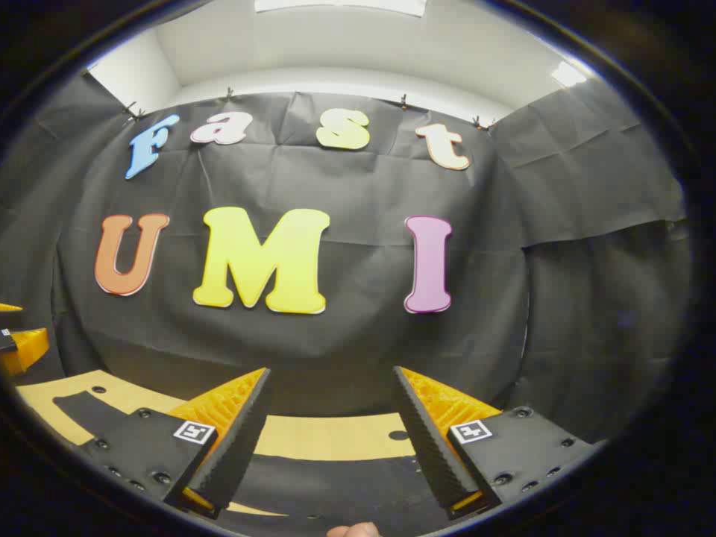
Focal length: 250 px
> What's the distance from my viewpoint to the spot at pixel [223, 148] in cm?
61.5cm.
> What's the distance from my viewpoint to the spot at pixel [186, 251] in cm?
53.8cm.
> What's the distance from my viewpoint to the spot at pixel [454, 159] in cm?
82.5cm.
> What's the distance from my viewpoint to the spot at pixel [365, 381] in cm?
59.6cm.
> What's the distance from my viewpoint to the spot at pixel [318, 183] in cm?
66.6cm.
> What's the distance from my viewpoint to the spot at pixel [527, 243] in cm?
78.2cm.
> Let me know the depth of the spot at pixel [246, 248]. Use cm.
57.7cm.
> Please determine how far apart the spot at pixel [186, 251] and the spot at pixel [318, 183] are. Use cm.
44.7cm.
